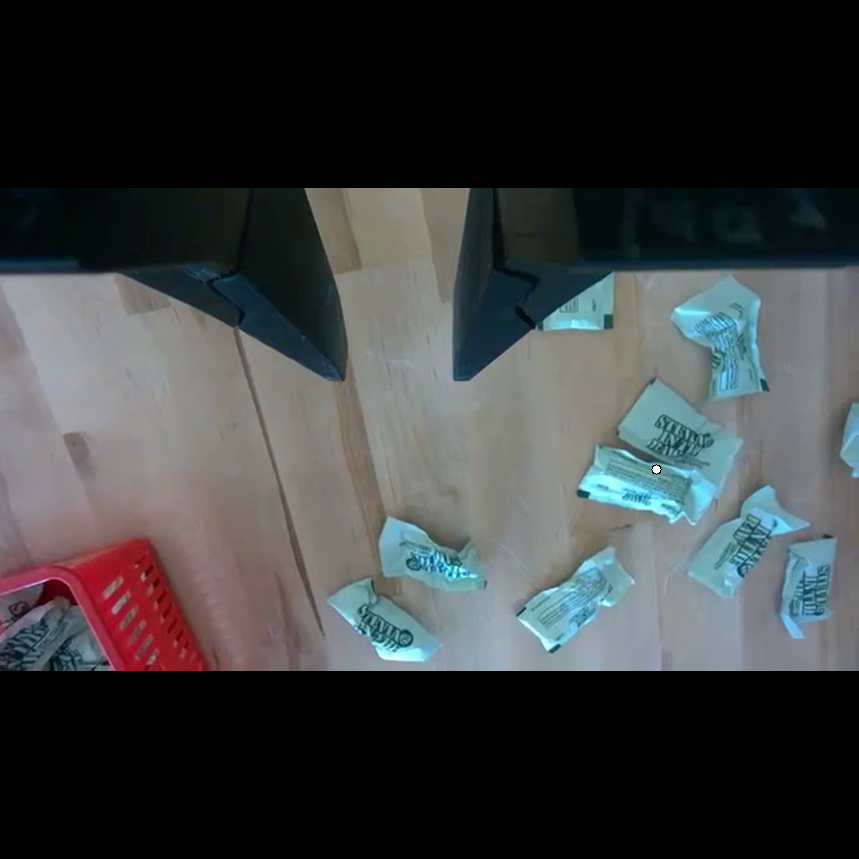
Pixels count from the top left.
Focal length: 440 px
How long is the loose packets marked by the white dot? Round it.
Estimated 0.06m.
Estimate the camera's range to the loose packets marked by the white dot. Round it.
Looks like 0.20m.
